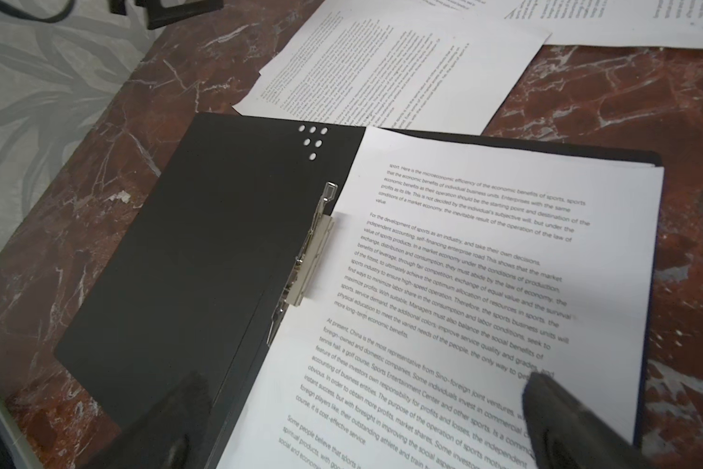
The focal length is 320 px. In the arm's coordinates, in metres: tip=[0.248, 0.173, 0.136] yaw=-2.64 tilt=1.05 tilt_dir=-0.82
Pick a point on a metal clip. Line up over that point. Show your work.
Metal clip: at (309, 263)
Spot straight below the gripper: (440, 397)
Offset right in the image ≈ -0.086 m
Offset up in the image ≈ 0.085 m
Image right, in the arm's axes = (cos(yaw), sin(yaw)) = (cos(-2.64), sin(-2.64)) = (-0.877, -0.481)
Image up, in the arm's axes = (-sin(yaw), cos(yaw)) = (0.481, -0.877)
Move = offset right × image right + offset up × image up = -0.086 × (-0.877, -0.481) + 0.085 × (0.481, -0.877) = (0.116, -0.033) m
Goal = tip + move = (0.248, 0.173) + (0.116, -0.033) = (0.364, 0.140) m
Length of the move = √(0.116² + (-0.033)²) = 0.121 m
Lined up before the move (within 0.02 m)? 0.121 ≥ 0.02, so no
